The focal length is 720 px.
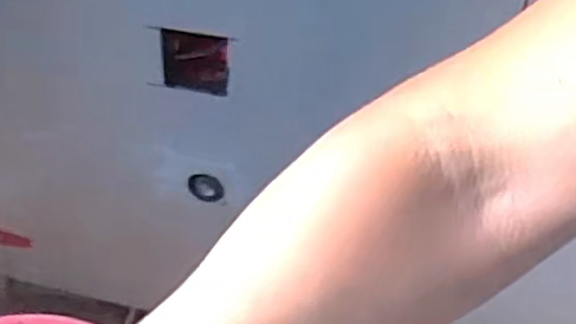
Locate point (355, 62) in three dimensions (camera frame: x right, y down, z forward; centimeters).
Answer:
(6.9, -10.3, 74.8)

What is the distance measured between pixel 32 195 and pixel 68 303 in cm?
28.6

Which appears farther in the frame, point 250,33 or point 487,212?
point 250,33

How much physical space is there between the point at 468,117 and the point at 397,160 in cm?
2.9

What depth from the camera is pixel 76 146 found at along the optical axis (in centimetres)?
82.6

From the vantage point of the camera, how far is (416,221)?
0.28 m

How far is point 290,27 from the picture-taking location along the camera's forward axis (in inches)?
27.99

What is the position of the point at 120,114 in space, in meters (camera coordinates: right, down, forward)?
(-0.188, -0.054, 0.793)

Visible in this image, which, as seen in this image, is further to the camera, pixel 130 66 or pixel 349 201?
pixel 130 66

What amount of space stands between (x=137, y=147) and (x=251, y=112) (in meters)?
0.14

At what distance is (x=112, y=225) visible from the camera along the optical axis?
904 mm

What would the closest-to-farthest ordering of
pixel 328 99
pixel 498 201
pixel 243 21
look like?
pixel 498 201
pixel 243 21
pixel 328 99

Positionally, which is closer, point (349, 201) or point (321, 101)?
point (349, 201)

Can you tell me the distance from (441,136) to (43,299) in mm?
994

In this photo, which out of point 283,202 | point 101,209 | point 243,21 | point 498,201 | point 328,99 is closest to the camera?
point 498,201

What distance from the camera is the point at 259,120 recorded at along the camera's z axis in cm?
80.0

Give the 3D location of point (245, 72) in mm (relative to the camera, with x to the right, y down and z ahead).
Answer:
(-45, -94, 756)

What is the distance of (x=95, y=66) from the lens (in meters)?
0.76

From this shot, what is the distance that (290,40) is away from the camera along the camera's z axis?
72.4 cm

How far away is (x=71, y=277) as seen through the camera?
1.03 metres

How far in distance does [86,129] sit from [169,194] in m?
0.13

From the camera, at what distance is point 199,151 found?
2.713 ft

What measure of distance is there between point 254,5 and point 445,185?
458 millimetres
